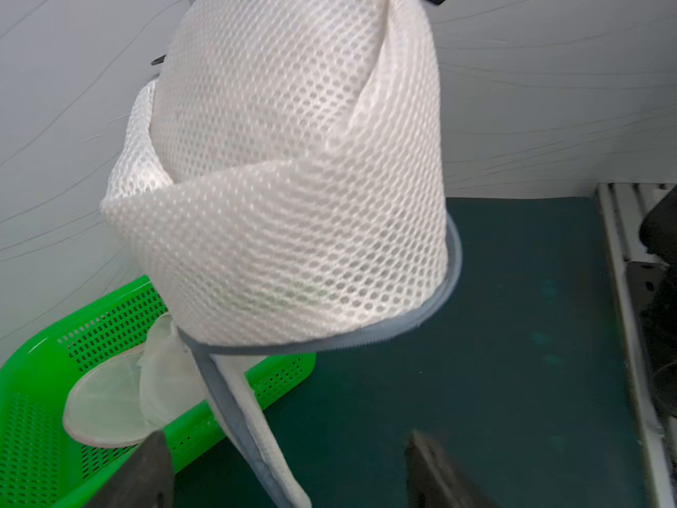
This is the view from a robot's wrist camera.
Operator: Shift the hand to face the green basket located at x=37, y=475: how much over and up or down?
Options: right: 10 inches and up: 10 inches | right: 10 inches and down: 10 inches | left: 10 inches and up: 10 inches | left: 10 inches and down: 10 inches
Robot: left: 10 inches and down: 10 inches
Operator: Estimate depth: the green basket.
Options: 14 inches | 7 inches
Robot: 14 inches
